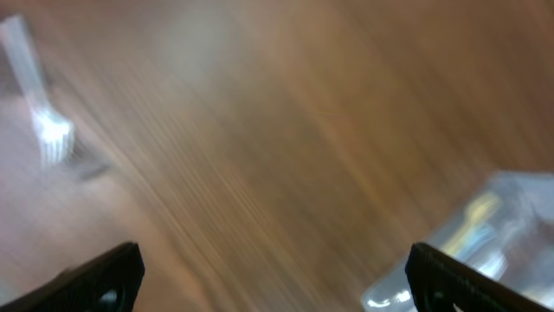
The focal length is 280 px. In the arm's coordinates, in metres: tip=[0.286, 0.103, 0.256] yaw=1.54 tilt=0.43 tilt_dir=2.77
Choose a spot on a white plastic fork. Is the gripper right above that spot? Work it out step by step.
White plastic fork: at (54, 129)
Where the gripper would land: (244, 172)
Offset right in the picture ≈ -0.222 m
Offset up in the picture ≈ 0.051 m
Picture right, in the arm's axes = (cos(yaw), sin(yaw)) = (cos(1.54), sin(1.54)) = (0.031, 1.000)
Picture up, in the arm's axes = (-sin(yaw), cos(yaw)) = (-1.000, 0.031)
Move = offset right × picture right + offset up × picture up = -0.222 × (0.031, 1.000) + 0.051 × (-1.000, 0.031) = (-0.058, -0.220) m
Target = tip + move = (0.286, 0.103) + (-0.058, -0.220) = (0.228, -0.117) m
Distance to move = √((-0.058)² + (-0.220)²) = 0.228 m
Lined up (within 0.02 m)? 0.228 ≥ 0.02, so no
